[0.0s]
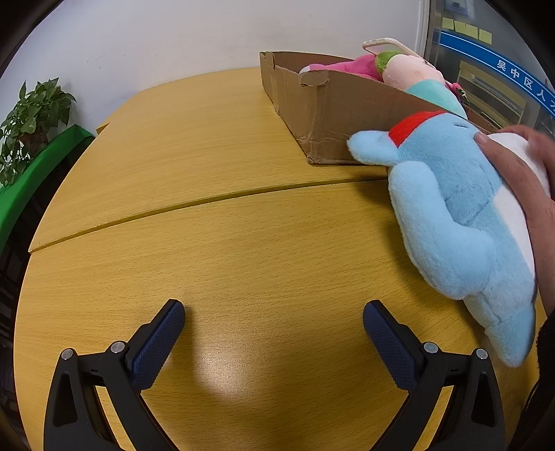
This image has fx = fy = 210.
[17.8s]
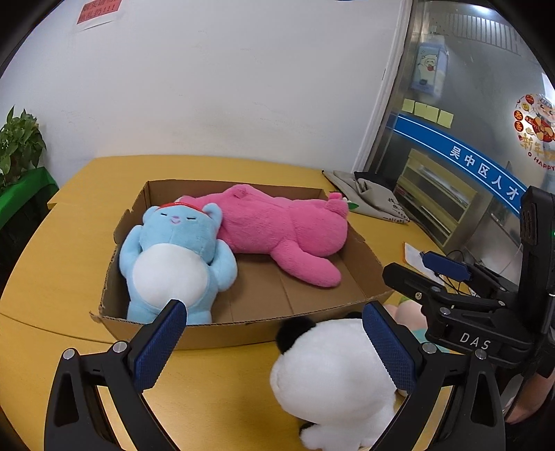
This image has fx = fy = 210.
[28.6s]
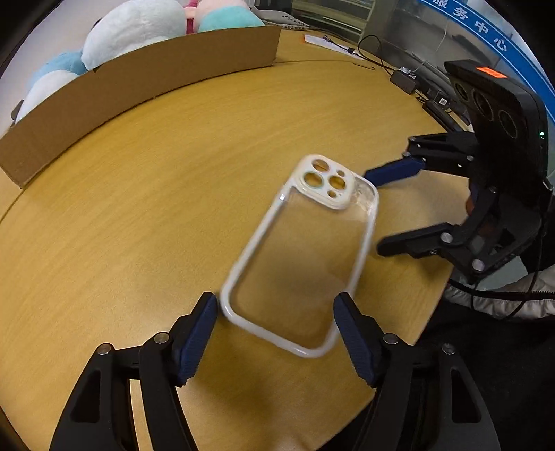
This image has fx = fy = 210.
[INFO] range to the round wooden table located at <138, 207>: 16 cm
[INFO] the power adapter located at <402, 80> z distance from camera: 36 cm
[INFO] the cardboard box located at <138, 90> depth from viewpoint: 19 cm
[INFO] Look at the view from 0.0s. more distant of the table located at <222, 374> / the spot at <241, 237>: The spot at <241, 237>
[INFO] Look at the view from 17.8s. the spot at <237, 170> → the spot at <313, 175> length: 35 cm
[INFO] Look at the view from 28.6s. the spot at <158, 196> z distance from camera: 17 cm
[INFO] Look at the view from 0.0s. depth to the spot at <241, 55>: 59 cm
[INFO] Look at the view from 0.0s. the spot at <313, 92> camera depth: 14 cm
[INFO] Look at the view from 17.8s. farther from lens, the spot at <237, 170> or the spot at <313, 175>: The spot at <313, 175>
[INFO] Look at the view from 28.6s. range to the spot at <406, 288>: 16 cm
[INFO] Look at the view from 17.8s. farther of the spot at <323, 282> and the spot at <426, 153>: The spot at <426, 153>
